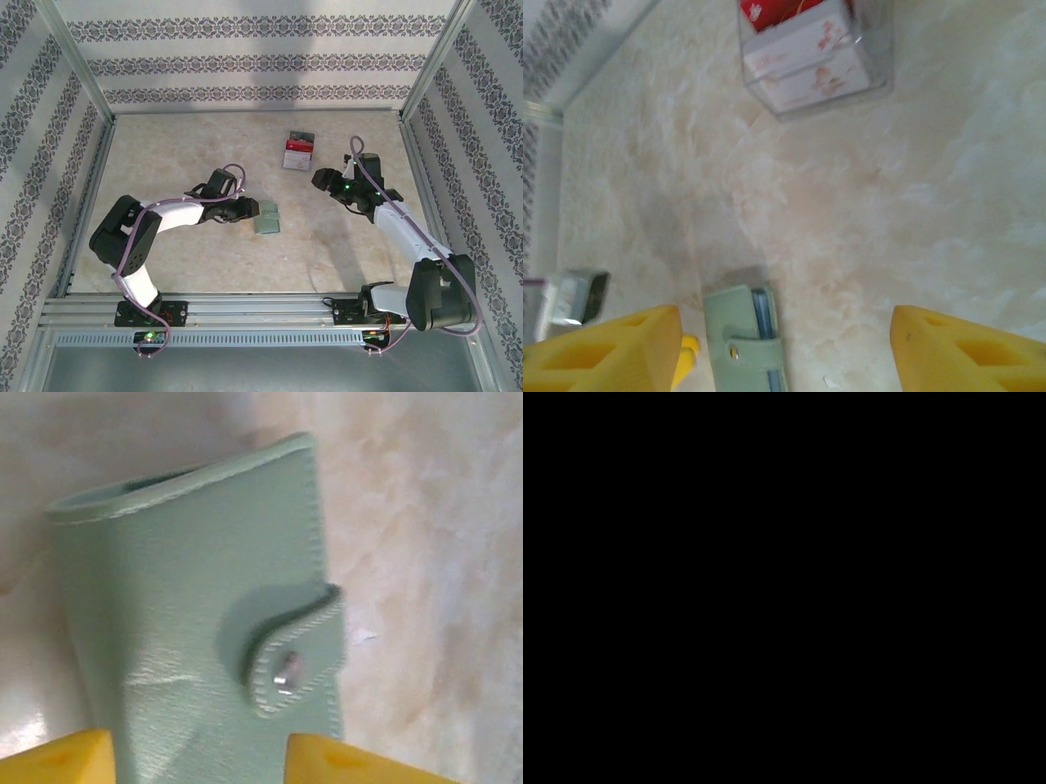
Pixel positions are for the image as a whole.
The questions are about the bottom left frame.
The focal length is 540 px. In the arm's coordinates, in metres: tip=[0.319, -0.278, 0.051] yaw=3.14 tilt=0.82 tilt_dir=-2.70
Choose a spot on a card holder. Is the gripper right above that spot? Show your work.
Card holder: at (192, 684)
Spot straight below the gripper: (143, 729)
Gap right in the picture ≈ 0.012 m
Gap up in the picture ≈ 0.007 m
Picture right, in the arm's axes = (cos(yaw), sin(yaw)) = (cos(3.14), sin(3.14)) = (-1.000, 0.002)
Picture up, in the arm's axes = (-sin(yaw), cos(yaw)) = (-0.002, -1.000)
Move = gap right × picture right + gap up × picture up = 0.012 × (-1.000, 0.002) + 0.007 × (-0.002, -1.000) = (-0.012, -0.007) m
New position = tip + move = (0.319, -0.278) + (-0.012, -0.007) = (0.307, -0.285) m
Distance to move = √((-0.012)² + (-0.007)²) = 0.014 m
Lined up (within 0.02 m)? 0.014 < 0.02, so yes
